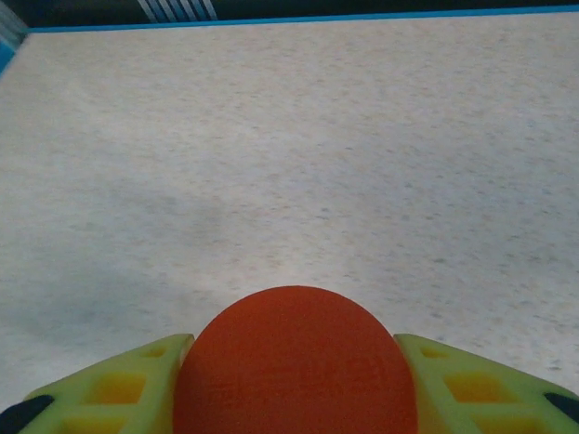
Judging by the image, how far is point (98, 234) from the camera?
0.401 m

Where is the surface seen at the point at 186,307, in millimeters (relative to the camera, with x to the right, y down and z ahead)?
(-96, 84, 336)

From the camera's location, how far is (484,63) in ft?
1.194

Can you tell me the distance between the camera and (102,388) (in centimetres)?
6.7

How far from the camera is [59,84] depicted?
21.59 inches

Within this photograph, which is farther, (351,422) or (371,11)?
(371,11)

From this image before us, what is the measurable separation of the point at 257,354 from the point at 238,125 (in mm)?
365

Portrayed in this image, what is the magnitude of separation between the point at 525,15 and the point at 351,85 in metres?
0.191

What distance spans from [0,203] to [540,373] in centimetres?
60.4

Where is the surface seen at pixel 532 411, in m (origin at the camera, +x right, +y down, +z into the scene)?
(0.039, 0.031, 0.057)

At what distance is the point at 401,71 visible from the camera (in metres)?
0.388

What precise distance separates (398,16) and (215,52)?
23.4cm

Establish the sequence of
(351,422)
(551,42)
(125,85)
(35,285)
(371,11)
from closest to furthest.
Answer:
(351,422)
(551,42)
(35,285)
(371,11)
(125,85)

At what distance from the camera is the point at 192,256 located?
35.8 centimetres

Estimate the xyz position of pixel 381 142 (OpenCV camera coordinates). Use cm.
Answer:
(9.0, -7.3, 35.6)

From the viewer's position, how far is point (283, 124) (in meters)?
0.399

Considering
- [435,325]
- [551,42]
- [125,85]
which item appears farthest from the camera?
[125,85]

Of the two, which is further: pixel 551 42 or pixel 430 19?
pixel 430 19

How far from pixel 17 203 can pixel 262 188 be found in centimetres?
33.2

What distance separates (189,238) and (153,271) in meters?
0.048

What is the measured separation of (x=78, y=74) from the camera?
0.545m

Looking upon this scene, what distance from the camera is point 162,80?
0.487m

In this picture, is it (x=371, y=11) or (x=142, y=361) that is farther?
(x=371, y=11)
